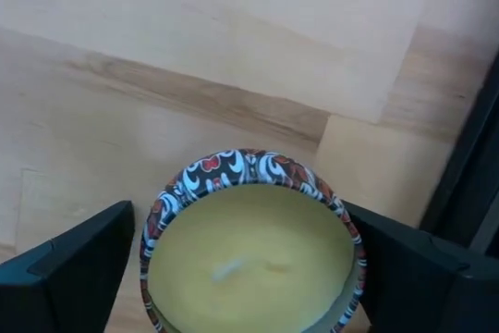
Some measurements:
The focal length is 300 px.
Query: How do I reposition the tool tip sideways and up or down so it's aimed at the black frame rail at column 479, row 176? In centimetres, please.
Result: right: 7.7 / up: 1.9
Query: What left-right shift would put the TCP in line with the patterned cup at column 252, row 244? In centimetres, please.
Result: right: 0.1
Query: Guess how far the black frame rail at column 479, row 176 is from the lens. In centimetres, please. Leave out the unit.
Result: 9.7
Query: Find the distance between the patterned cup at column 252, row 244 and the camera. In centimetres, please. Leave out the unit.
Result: 7.9
